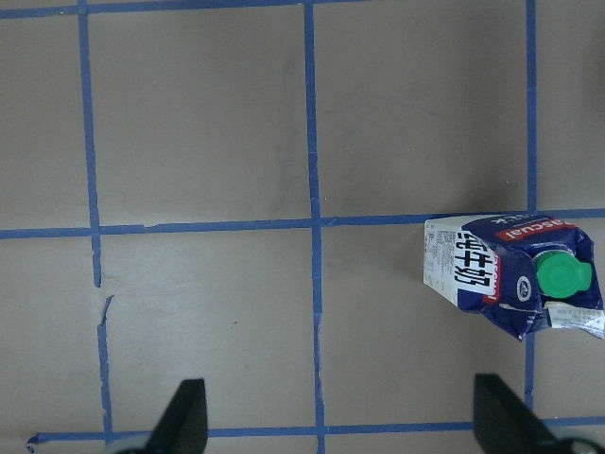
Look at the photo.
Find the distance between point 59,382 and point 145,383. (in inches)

~3.9 inches

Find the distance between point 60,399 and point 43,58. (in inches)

~15.0 inches

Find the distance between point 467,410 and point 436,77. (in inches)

~14.7 inches

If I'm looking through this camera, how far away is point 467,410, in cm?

~49.9 centimeters

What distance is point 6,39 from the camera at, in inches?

~18.5 inches

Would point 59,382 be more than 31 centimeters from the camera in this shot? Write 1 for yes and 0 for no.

1

